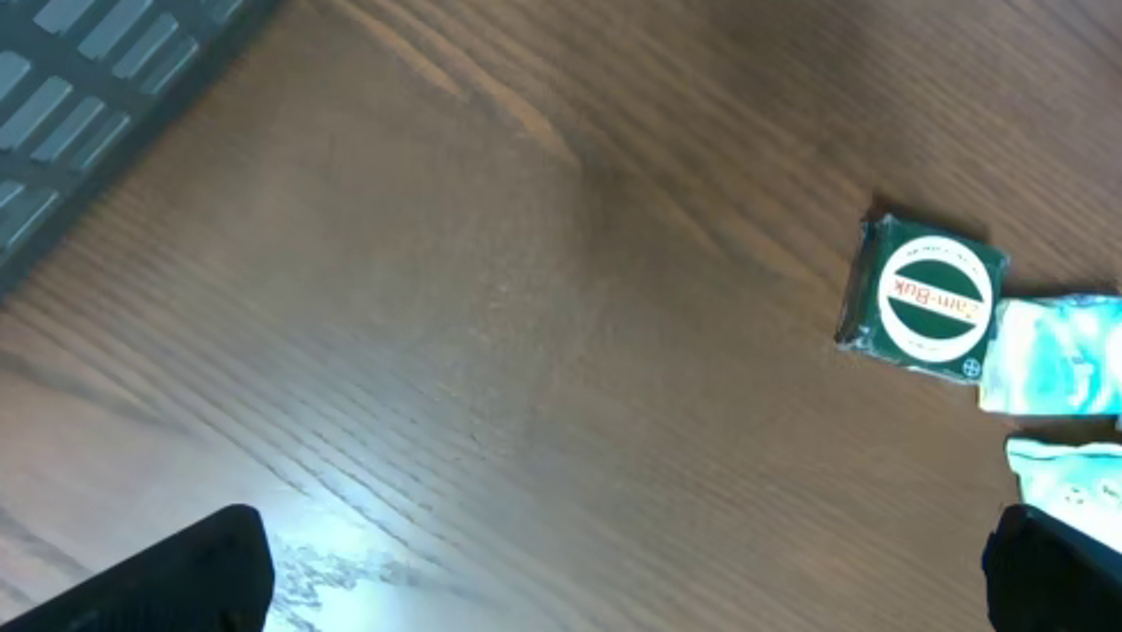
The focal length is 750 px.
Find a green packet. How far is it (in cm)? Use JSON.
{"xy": [923, 287], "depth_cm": 33.0}
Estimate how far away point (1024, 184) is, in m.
0.37
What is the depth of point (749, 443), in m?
0.34
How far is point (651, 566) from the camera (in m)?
0.33
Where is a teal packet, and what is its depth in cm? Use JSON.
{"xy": [1065, 367], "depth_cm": 33.2}
